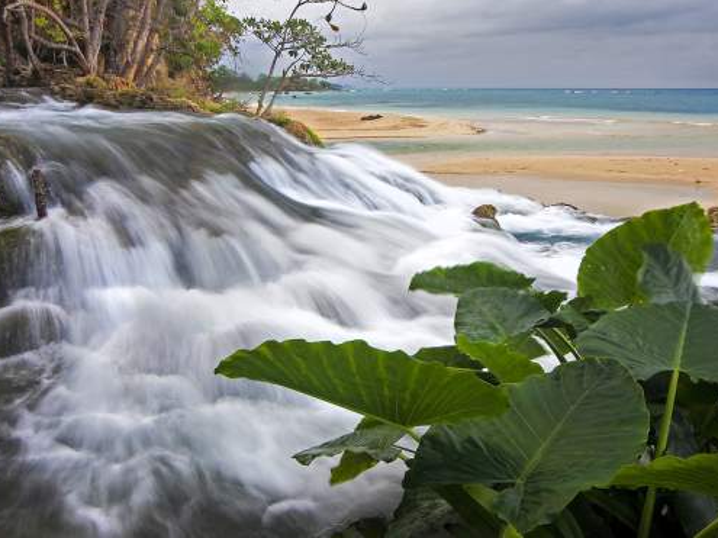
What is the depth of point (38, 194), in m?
4.371
